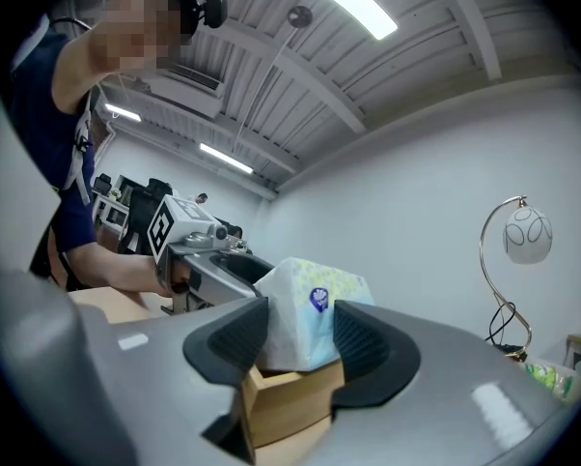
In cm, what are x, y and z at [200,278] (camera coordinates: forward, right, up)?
(12.2, -8.4, -4.3)

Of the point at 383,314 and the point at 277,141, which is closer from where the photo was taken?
the point at 383,314

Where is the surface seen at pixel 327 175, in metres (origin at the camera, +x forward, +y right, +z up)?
(2.249, 0.607, 0.947)

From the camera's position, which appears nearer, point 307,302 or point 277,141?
point 307,302

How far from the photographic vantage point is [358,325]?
66mm

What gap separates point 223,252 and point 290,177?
3551 mm

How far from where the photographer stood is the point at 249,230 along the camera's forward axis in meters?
4.572

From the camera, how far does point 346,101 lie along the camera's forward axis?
1.445 meters

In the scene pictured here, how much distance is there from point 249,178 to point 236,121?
1.722m

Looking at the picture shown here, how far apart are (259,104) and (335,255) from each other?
2.703 m

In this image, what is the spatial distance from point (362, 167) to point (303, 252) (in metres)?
1.450

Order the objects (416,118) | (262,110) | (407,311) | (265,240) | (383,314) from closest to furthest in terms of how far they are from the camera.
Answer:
(383,314), (407,311), (416,118), (262,110), (265,240)

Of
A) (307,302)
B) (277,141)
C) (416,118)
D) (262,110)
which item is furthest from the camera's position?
(277,141)

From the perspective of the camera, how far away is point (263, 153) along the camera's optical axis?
2883 millimetres

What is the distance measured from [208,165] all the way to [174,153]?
1188mm

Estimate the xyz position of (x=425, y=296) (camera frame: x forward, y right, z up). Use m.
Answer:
(0.752, 0.943, -0.459)

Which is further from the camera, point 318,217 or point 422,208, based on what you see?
point 318,217

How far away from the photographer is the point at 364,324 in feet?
0.200

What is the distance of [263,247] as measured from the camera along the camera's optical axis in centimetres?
355.3

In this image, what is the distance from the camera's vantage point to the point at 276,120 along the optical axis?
2.257 m

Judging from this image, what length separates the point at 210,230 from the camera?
0.188m

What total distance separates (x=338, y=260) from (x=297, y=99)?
7.864 ft

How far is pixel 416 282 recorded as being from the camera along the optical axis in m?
0.838
